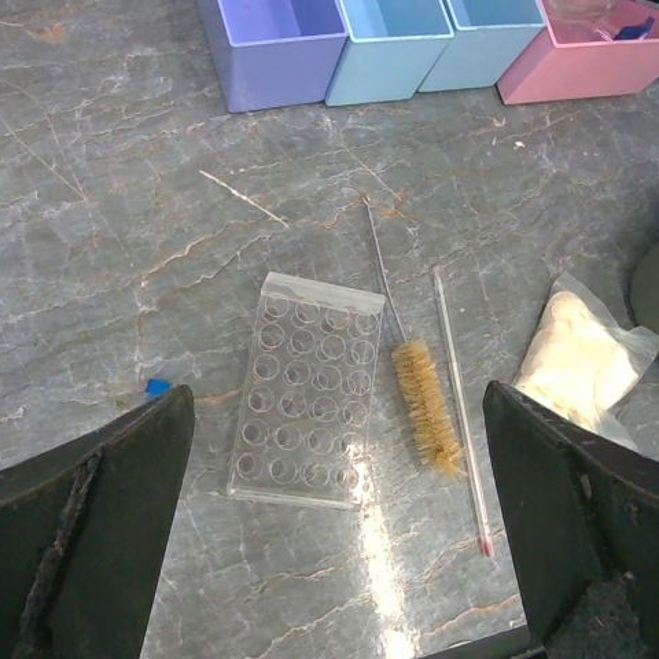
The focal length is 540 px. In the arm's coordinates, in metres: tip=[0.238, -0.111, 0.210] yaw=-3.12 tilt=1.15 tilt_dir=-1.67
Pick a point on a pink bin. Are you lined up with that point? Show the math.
Pink bin: pixel (573, 61)
Going straight down, the gripper lands at: (258, 439)
Offset right in the picture ≈ 0.213 m
Offset up in the picture ≈ 0.272 m
Picture right, in the arm's axes = (cos(yaw), sin(yaw)) = (cos(-3.12), sin(-3.12)) = (-1.000, -0.022)
Picture up, in the arm's axes = (-sin(yaw), cos(yaw)) = (0.022, -1.000)
Move = offset right × picture right + offset up × picture up = 0.213 × (-1.000, -0.022) + 0.272 × (0.022, -1.000) = (-0.207, -0.277) m
New position = tip + move = (0.238, -0.111) + (-0.207, -0.277) = (0.031, -0.388) m
Length of the move = √((-0.207)² + (-0.277)²) = 0.346 m
Lined up (within 0.02 m)? 0.346 ≥ 0.02, so no
